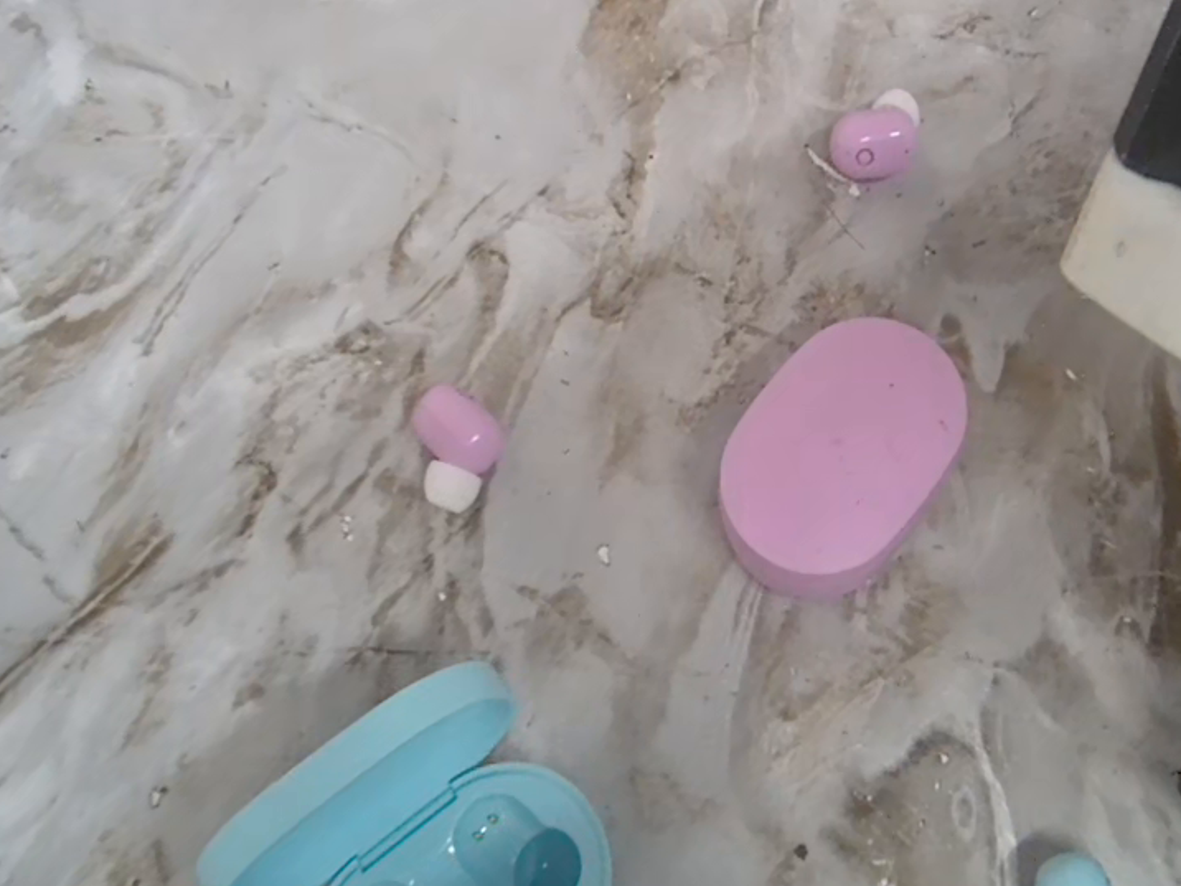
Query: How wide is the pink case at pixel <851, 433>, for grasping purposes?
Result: roughly 4.1 cm
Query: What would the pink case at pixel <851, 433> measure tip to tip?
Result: around 6.1 cm
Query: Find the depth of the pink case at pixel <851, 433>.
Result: Approximately 22.7 cm.
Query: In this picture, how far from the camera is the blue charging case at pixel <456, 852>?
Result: Its depth is about 20.9 cm.
